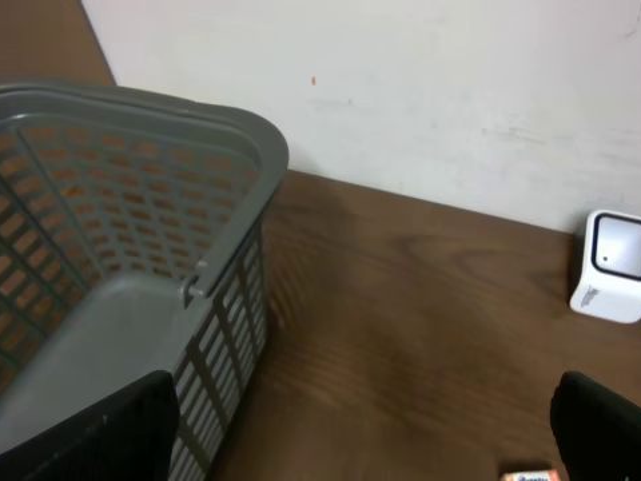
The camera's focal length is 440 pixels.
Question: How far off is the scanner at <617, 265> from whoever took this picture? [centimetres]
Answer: 50.2 cm

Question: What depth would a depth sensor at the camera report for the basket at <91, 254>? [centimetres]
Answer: 55.0 cm

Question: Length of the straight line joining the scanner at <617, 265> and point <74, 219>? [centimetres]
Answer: 64.2 cm

